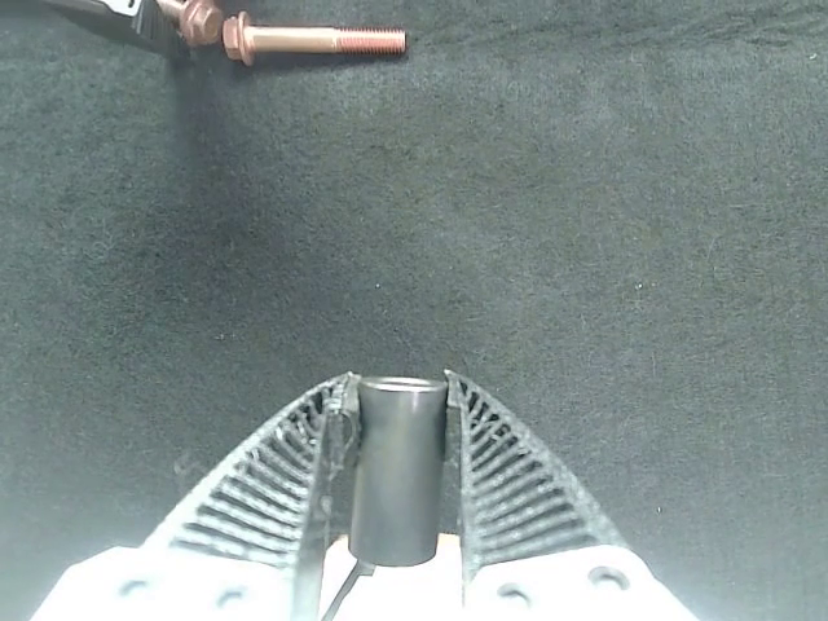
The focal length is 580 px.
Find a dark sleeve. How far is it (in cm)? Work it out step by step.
Position in the image: (397, 472)
Edge pixels: (393, 566), (404, 378)
Apparent size = √((404 - 393)² + (566 - 378)²) = 188 px
True size ≈ 3.9 cm
Distance = focal length × true size / apparent size = 580 × 3.9 / 188 = 12.0 cm
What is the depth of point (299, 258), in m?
0.248
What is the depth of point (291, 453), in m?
0.106
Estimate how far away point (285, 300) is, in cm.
24.7
